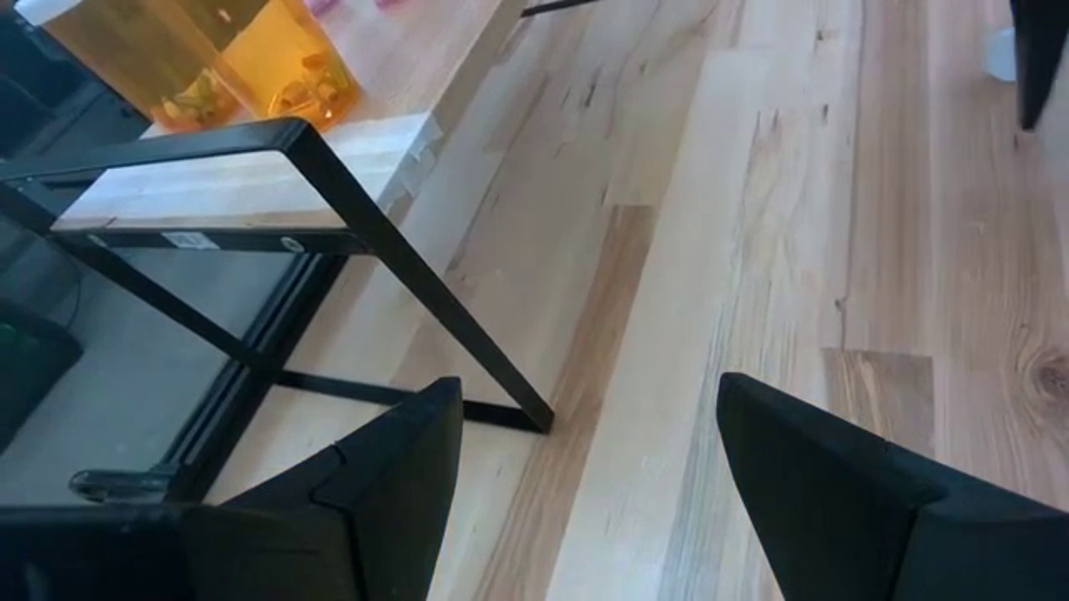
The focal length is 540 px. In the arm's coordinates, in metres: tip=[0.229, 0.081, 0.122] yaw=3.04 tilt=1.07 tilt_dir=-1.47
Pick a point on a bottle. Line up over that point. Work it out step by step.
Bottle: at (131, 40)
Going straight down, the gripper lands at: (687, 561)
Offset right in the picture: about -0.158 m
Offset up in the picture: about 0.155 m
Picture right, in the arm's axes = (cos(yaw), sin(yaw)) = (cos(3.04), sin(3.04)) = (-0.995, 0.101)
Picture up, in the arm's axes = (-sin(yaw), cos(yaw)) = (-0.101, -0.995)
Move = offset right * picture right + offset up * picture up = -0.158 * (-0.995, 0.101) + 0.155 * (-0.101, -0.995) = (0.142, -0.170) m
New position = tip + move = (0.229, 0.081) + (0.142, -0.170) = (0.371, -0.089) m
Length of the move = sqrt(0.142^2 + (-0.170)^2) = 0.222 m
Lined up before moving (within 0.02 m)? 0.222 >= 0.02, so no
